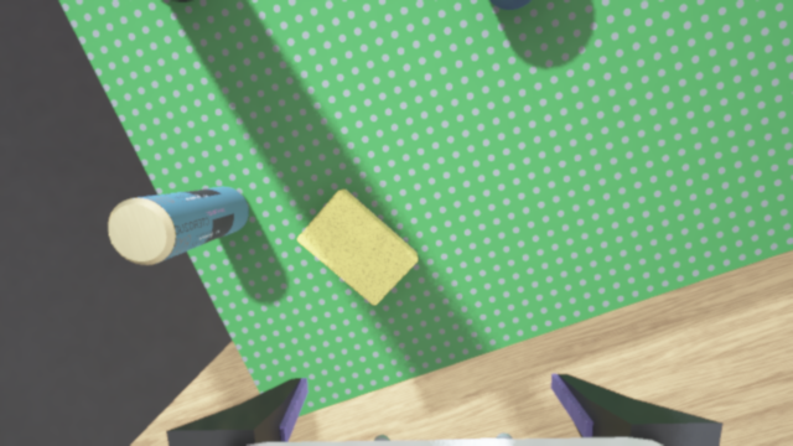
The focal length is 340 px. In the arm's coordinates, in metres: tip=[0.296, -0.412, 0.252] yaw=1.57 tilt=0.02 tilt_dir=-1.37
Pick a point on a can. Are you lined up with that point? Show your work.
Can: at (175, 222)
Where the gripper would land: (415, 245)
Error right in the image ≈ -0.190 m
Error up in the image ≈ 0.054 m
Image right, in the arm's axes = (cos(yaw), sin(yaw)) = (cos(1.57), sin(1.57)) = (0.001, 1.000)
Image up, in the arm's axes = (-sin(yaw), cos(yaw)) = (-1.000, 0.001)
Move = error right × image right + error up × image up = -0.190 × (0.001, 1.000) + 0.054 × (-1.000, 0.001) = (-0.054, -0.190) m
Target = tip + move = (0.296, -0.412) + (-0.054, -0.190) = (0.242, -0.602) m
Distance to move = √((-0.054)² + (-0.190)²) = 0.198 m
Lined up (within 0.02 m)? 0.198 ≥ 0.02, so no
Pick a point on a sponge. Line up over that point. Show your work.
Sponge: at (358, 247)
Where the gripper would land: (415, 245)
Error right in the image ≈ -0.061 m
Error up in the image ≈ 0.007 m
Image right, in the arm's axes = (cos(yaw), sin(yaw)) = (cos(1.57), sin(1.57)) = (0.001, 1.000)
Image up, in the arm's axes = (-sin(yaw), cos(yaw)) = (-1.000, 0.001)
Move = error right × image right + error up × image up = -0.061 × (0.001, 1.000) + 0.007 × (-1.000, 0.001) = (-0.007, -0.061) m
Target = tip + move = (0.296, -0.412) + (-0.007, -0.061) = (0.289, -0.473) m
Distance to move = √((-0.007)² + (-0.061)²) = 0.061 m
Lined up already (within 0.02 m)? 0.061 ≥ 0.02, so no
